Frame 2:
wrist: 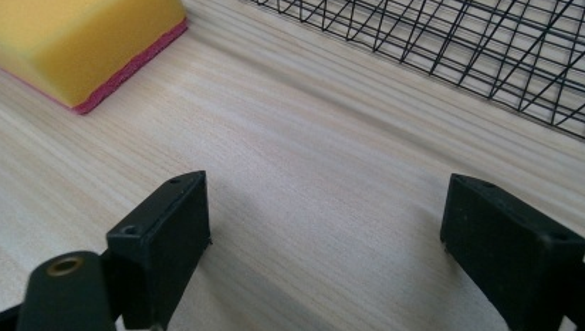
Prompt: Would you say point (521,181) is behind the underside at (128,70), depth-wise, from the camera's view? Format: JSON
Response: {"value": false}

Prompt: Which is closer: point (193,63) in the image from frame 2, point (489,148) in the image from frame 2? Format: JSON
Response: {"value": "point (489,148) in the image from frame 2"}

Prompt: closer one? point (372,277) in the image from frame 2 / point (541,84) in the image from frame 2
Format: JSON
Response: {"value": "point (372,277) in the image from frame 2"}

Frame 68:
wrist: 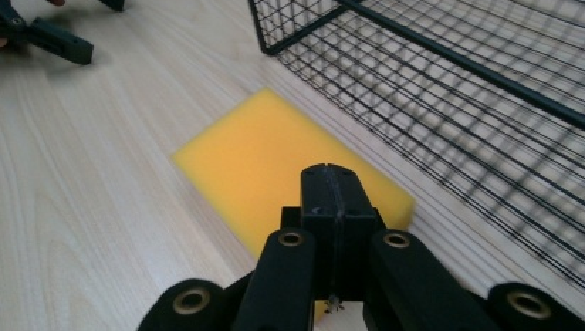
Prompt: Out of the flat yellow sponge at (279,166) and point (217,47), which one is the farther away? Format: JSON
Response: {"value": "point (217,47)"}

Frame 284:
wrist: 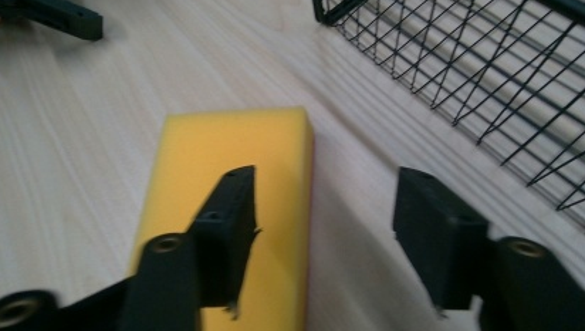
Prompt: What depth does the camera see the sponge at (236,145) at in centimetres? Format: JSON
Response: {"value_cm": 13.9}

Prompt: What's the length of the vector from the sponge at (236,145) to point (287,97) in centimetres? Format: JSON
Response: {"value_cm": 5.1}

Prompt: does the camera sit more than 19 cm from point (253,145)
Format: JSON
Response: {"value": false}

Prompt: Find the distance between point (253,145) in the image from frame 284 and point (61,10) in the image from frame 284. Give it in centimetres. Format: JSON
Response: {"value_cm": 17.0}

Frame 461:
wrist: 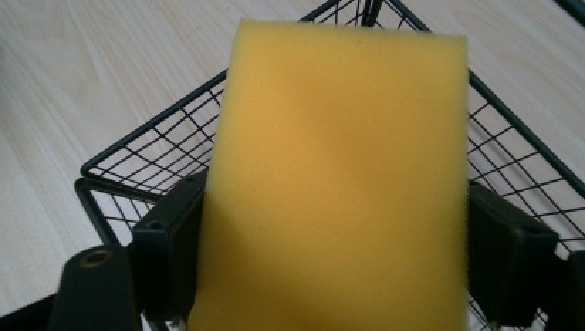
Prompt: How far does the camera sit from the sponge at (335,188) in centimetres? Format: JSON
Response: {"value_cm": 7.9}

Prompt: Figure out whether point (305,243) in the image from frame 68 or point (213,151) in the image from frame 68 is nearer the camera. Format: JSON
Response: {"value": "point (305,243) in the image from frame 68"}

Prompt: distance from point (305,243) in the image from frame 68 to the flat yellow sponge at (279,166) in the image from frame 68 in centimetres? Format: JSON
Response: {"value_cm": 8.4}

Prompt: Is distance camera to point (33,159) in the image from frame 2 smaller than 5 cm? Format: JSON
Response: {"value": false}

